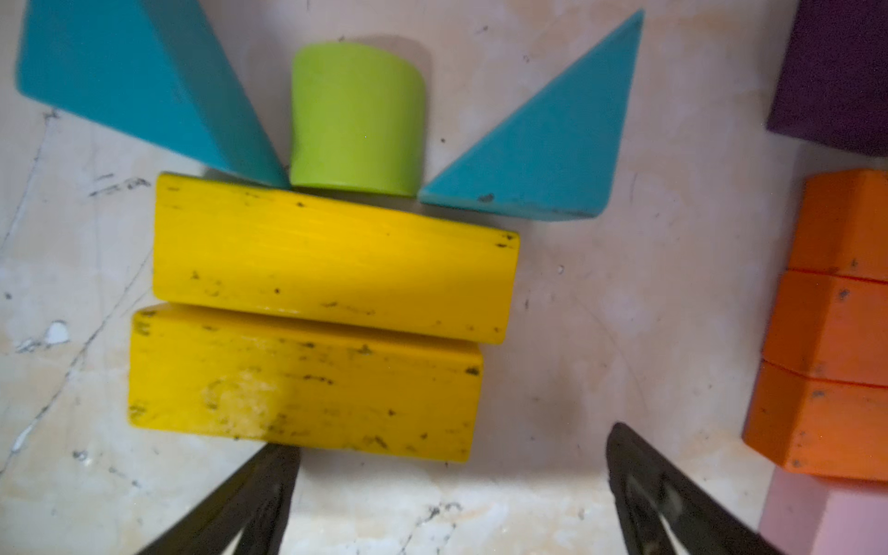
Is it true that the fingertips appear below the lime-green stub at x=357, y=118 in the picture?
yes

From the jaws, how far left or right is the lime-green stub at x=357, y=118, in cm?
2.2 to the left

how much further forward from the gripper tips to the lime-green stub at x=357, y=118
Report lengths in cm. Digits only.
2.0

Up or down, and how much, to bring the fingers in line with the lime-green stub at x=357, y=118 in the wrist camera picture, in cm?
8.5 up

